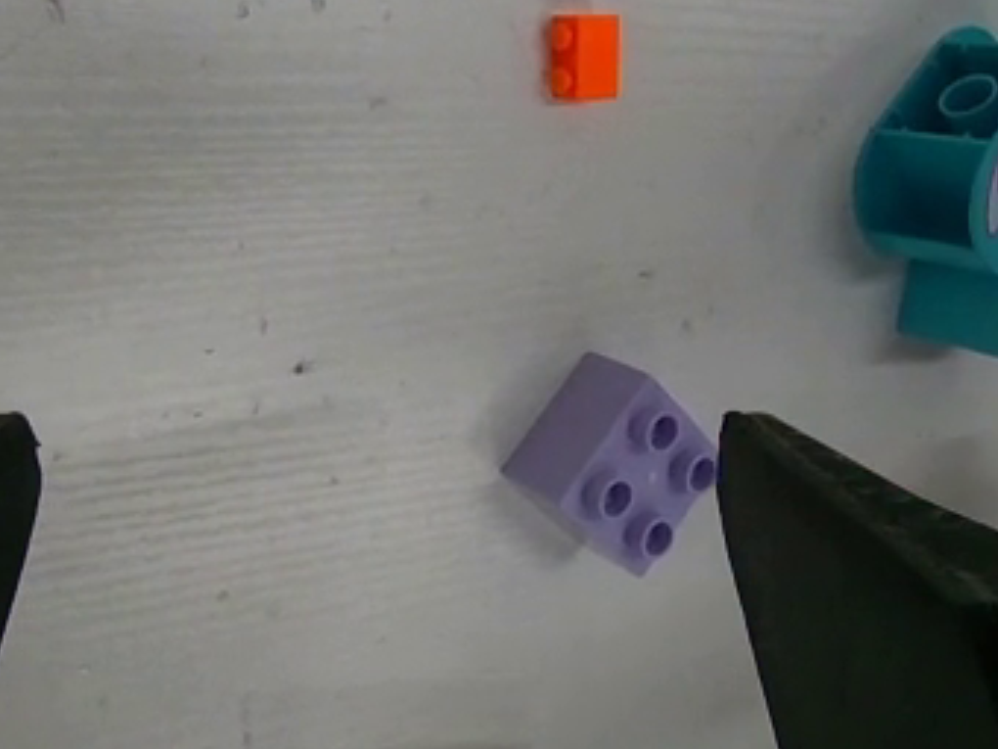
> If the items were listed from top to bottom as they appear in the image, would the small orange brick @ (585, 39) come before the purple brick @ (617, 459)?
yes
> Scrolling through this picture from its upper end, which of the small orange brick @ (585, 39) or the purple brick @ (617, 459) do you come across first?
the small orange brick
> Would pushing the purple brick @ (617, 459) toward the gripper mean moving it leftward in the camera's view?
yes
